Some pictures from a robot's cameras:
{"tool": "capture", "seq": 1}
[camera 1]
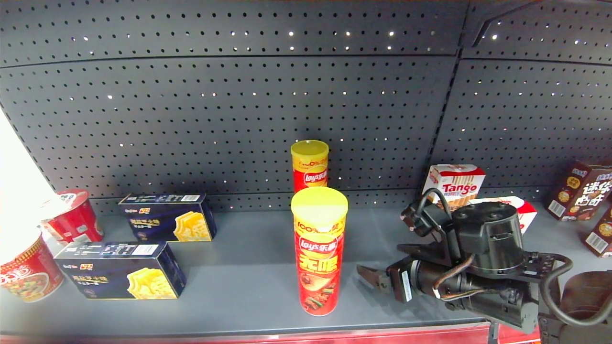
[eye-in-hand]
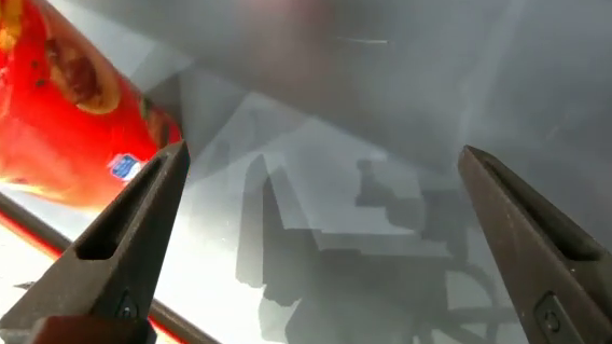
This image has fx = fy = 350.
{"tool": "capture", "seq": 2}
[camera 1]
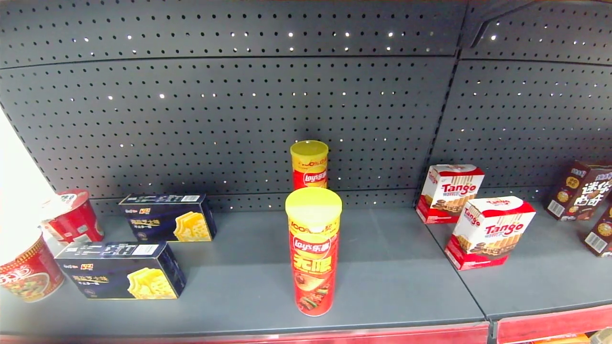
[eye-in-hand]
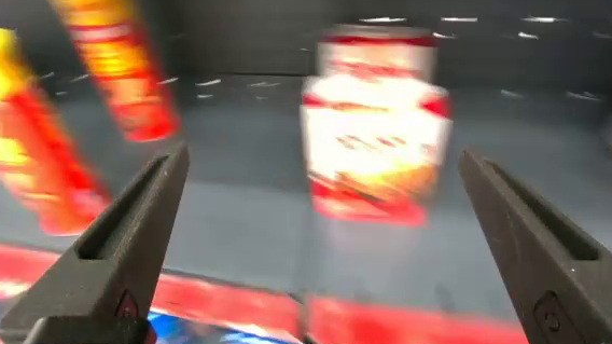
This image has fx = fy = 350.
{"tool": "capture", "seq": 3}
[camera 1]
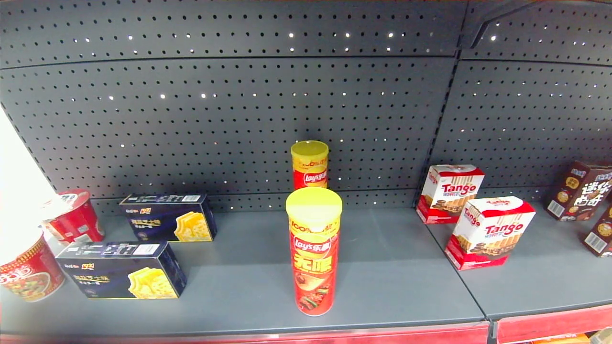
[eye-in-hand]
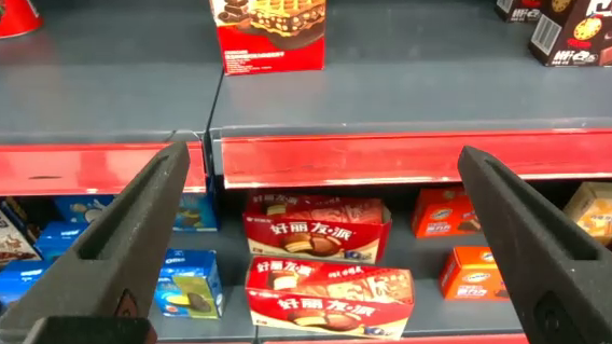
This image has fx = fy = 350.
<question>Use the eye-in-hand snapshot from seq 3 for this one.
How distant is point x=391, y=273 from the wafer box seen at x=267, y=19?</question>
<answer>About 0.360 m.</answer>
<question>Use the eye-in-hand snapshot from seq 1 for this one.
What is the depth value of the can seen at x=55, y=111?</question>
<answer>About 0.112 m.</answer>
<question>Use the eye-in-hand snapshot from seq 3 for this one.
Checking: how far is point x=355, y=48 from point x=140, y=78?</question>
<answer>About 0.209 m.</answer>
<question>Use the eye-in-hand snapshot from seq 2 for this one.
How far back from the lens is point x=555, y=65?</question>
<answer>About 0.390 m.</answer>
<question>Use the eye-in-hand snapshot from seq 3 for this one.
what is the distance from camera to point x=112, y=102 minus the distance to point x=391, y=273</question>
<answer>About -0.196 m.</answer>
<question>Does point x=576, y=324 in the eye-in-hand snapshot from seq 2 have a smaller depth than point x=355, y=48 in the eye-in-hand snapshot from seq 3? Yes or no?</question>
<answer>Yes.</answer>
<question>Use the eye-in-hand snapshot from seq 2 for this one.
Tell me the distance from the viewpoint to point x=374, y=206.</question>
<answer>About 0.338 m.</answer>
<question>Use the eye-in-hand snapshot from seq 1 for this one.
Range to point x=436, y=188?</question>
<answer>About 0.178 m.</answer>
